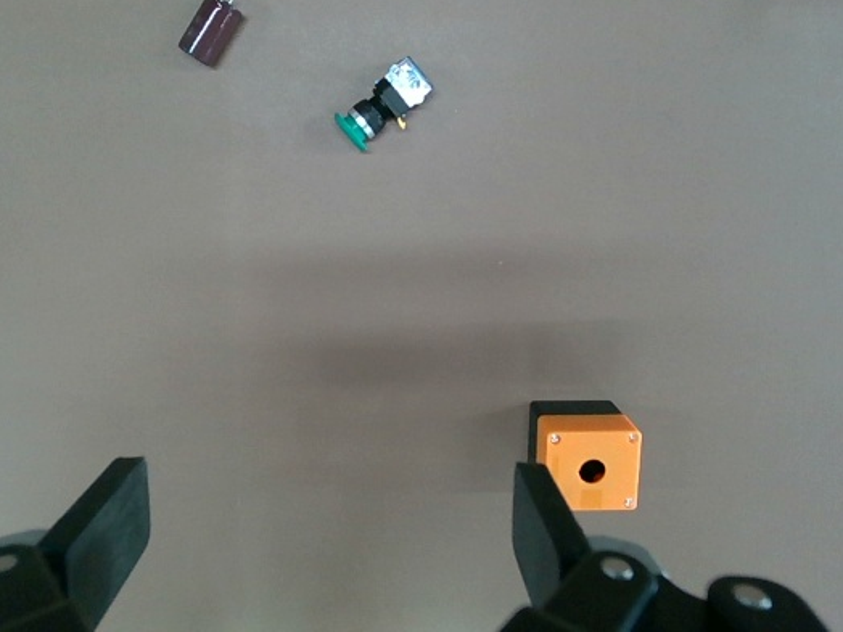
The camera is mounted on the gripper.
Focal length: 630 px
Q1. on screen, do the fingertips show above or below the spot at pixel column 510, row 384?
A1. below

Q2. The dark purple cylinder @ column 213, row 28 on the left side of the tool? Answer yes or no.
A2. yes

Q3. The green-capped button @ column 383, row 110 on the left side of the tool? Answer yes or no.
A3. no

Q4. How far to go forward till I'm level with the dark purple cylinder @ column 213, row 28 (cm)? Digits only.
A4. 35.4

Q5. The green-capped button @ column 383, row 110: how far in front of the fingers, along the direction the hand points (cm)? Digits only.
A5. 35.5

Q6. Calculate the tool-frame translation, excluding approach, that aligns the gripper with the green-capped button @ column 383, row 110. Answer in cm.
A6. right by 1.9, then up by 13.1

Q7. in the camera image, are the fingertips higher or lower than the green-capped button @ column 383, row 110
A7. lower

